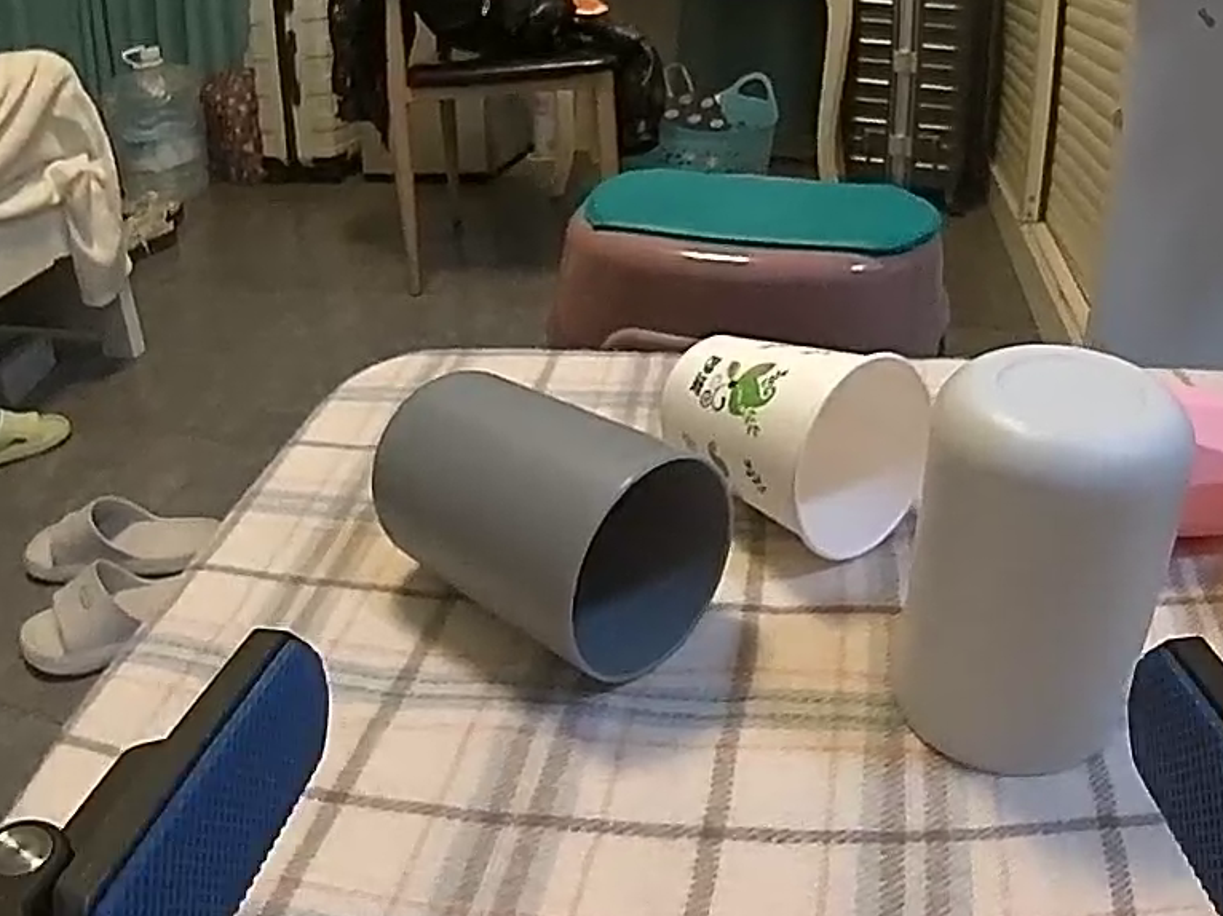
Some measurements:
Q1. If this photo were flipped horizontally, left to right, would the grey cup near (553, 513) be on the left or right side of the white cup near (819, 441)? Return JSON.
A1. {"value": "right"}

Q2. Project the centers of the grey cup near (553, 513) and the white cup near (819, 441) onto the image's horizontal axis. Which end of the resulting interval, right or left, comes from the white cup near (819, 441)? Return JSON.
A2. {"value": "right"}

